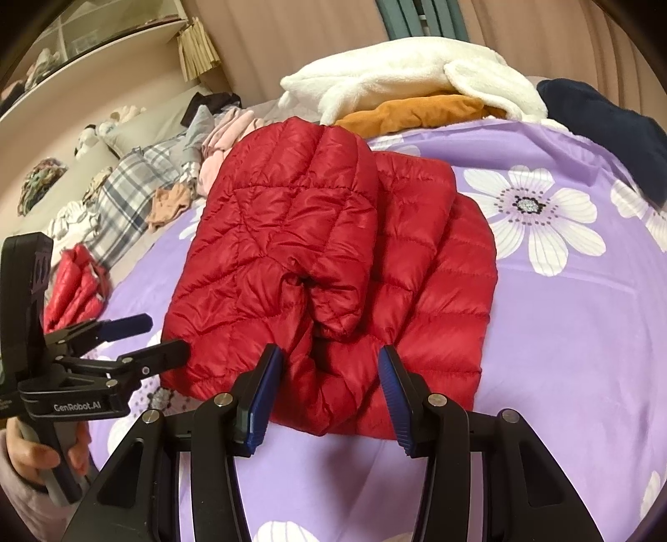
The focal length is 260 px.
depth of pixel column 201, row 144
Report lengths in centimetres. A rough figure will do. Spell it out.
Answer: Fifty-six centimetres
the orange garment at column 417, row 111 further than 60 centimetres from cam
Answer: No
